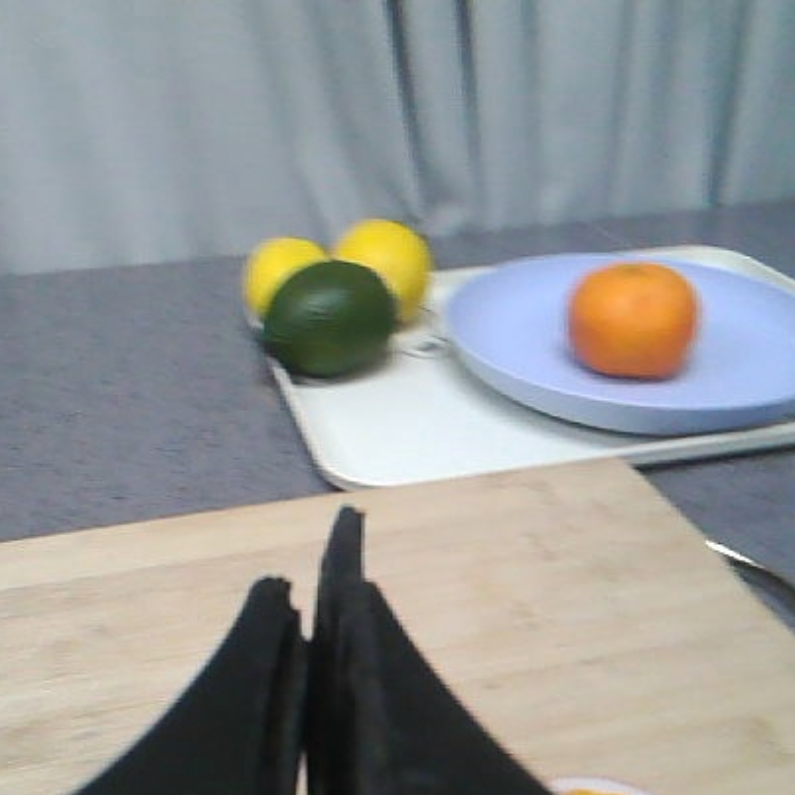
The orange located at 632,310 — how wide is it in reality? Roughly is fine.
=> 3 inches
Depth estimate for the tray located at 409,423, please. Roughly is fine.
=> 21 inches
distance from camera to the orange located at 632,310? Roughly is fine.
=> 21 inches
